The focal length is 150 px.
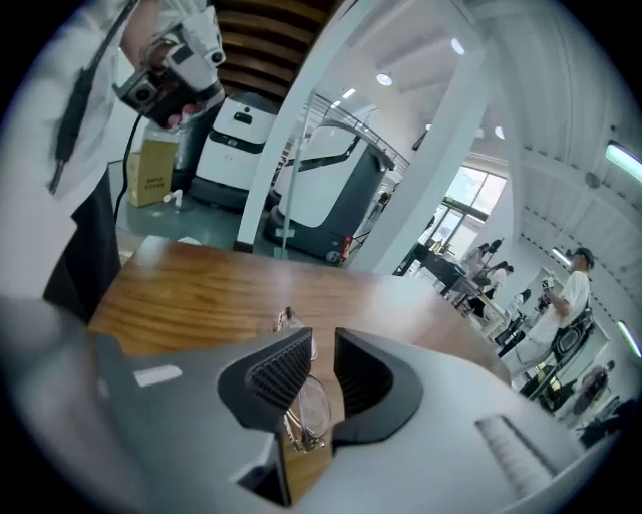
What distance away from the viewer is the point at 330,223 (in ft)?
3.889

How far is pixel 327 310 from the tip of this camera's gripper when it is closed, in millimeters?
144

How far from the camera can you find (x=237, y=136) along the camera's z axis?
0.989 meters

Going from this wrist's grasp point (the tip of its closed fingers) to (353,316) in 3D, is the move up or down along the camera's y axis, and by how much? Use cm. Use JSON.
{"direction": "down", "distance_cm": 6.0}

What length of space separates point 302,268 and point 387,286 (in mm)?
267

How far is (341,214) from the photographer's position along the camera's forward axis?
3.831 ft

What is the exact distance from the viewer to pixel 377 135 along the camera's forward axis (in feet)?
16.879

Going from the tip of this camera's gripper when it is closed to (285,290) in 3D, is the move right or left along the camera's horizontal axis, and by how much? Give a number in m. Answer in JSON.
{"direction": "left", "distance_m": 0.054}

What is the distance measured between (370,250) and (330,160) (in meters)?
0.703

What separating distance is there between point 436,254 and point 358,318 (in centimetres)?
123.6

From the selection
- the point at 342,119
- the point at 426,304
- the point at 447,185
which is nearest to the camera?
the point at 426,304

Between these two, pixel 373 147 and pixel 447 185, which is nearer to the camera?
pixel 447 185

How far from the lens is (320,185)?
1.039 m

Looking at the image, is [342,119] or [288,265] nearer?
[288,265]

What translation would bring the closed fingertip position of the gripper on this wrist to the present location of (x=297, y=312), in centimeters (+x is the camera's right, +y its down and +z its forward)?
(-3.1, 3.4, 10.6)

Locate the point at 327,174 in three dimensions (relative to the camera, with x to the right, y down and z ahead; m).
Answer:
(0.033, -0.570, 1.009)

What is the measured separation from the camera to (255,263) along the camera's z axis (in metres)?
0.259

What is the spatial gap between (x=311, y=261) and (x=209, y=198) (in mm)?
1109

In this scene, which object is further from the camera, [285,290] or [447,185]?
[447,185]

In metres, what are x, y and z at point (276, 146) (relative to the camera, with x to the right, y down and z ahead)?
(-0.233, -0.539, 0.646)

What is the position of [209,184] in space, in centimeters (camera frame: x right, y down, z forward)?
(-102.0, -62.4, 109.8)

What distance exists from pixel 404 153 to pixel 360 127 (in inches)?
88.97

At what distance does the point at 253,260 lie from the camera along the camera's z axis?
0.261 meters

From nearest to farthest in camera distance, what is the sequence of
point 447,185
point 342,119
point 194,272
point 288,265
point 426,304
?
point 194,272, point 288,265, point 426,304, point 447,185, point 342,119

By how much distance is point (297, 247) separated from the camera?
1.248 m

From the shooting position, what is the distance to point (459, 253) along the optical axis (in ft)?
13.259

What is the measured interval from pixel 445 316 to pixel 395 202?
0.761 m
